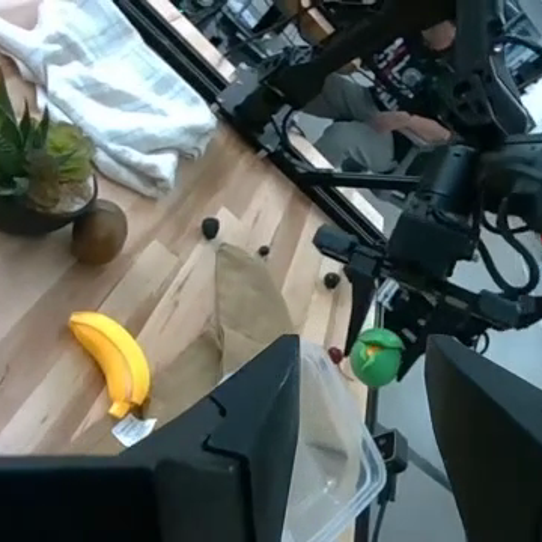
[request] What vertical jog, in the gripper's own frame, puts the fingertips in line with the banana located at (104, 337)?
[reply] Down 13.8 cm.
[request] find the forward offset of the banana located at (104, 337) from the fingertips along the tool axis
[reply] 27.8 cm.
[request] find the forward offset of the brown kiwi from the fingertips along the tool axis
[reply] 34.6 cm.
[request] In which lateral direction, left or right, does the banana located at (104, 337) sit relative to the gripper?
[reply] Left.
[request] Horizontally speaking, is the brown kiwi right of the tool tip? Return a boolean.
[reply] False
